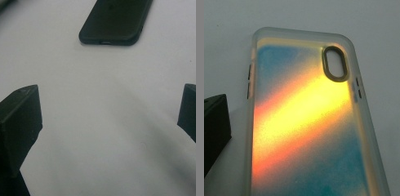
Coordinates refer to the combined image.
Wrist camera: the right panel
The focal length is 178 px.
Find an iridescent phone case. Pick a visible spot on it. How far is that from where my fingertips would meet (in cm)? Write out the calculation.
Where the fingertips would meet: pixel (313, 101), depth: about 11.2 cm
Iridescent phone case: pixel (308, 122), depth: about 11.1 cm
Ahead = object depth - fingertip depth = 11.1 - 11.2 = -0.1 cm
Right of the fingertips: about -0.3 cm
Down from the fingertips: about 1.4 cm
Total distance = sqrt(ahead^2 + right^2 + down^2) = sqrt((-0.1)^2 + (-0.3)^2 + 1.4^2) = 1.4 cm
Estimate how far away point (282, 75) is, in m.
0.12
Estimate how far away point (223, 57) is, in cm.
12.0
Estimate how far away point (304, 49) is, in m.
0.14
